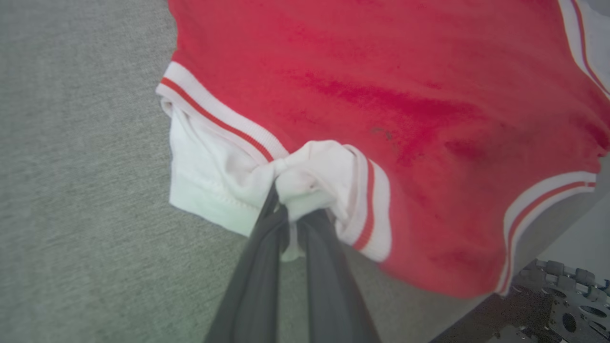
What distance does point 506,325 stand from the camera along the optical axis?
328mm

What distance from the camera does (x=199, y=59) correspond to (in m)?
0.128

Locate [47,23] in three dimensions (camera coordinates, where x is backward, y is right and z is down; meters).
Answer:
(-0.132, -0.157, -0.086)

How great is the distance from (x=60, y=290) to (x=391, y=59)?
0.682 feet

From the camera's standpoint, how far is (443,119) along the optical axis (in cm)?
14.2

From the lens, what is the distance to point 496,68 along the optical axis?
0.540 ft

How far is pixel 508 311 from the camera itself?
358 millimetres

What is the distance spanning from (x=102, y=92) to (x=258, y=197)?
102 millimetres

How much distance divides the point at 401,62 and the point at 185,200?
151 millimetres

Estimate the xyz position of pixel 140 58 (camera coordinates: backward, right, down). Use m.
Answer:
(-0.129, -0.092, -0.059)

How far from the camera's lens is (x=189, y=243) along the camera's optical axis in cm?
10.5

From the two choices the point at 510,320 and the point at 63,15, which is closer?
the point at 63,15

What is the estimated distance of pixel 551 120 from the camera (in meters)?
0.160

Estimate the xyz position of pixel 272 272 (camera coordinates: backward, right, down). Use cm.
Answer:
(-6.3, -0.8, 2.9)

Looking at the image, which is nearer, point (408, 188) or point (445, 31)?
point (408, 188)

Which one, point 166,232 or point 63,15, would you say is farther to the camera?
point 63,15

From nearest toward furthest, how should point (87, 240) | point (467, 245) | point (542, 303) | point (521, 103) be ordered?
point (87, 240) → point (467, 245) → point (521, 103) → point (542, 303)

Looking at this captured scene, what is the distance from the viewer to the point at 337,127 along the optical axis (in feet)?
0.432

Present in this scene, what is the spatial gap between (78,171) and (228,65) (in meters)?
0.090

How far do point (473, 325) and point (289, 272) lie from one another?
0.427 metres

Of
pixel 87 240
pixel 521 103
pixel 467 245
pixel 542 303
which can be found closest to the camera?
pixel 87 240

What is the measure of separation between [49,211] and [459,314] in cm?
22.3

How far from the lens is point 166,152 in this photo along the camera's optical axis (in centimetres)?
11.4
